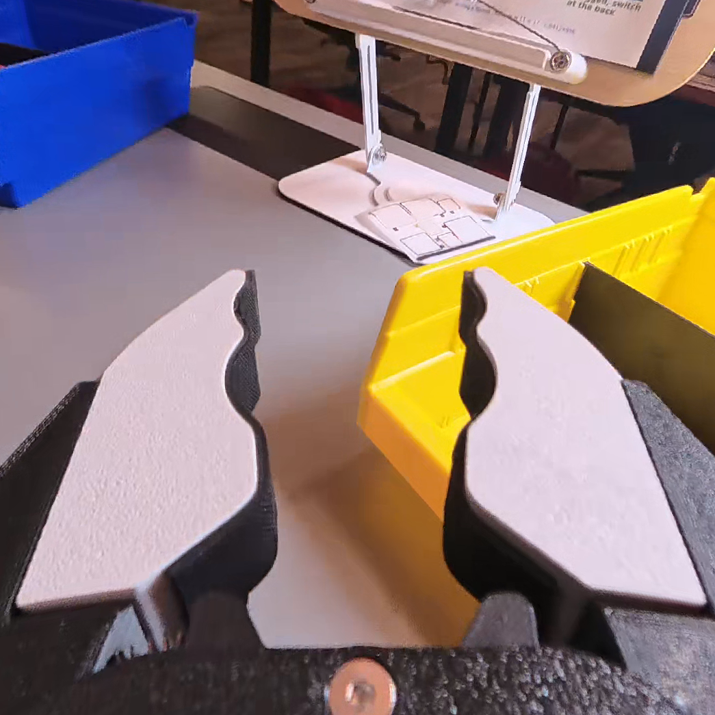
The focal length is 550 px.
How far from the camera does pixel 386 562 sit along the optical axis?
0.242 metres

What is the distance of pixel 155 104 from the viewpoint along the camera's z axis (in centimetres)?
52.2

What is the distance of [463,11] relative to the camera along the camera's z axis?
0.348m

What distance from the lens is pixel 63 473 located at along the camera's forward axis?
7.8cm

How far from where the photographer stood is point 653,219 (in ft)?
1.074

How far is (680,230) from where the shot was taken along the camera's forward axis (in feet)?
1.187

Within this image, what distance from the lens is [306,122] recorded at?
63.6 cm

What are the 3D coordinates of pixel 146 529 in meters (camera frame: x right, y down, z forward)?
(-0.026, 0.021, 0.071)

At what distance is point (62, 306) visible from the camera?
0.335 meters

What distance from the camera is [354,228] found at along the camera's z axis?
446mm
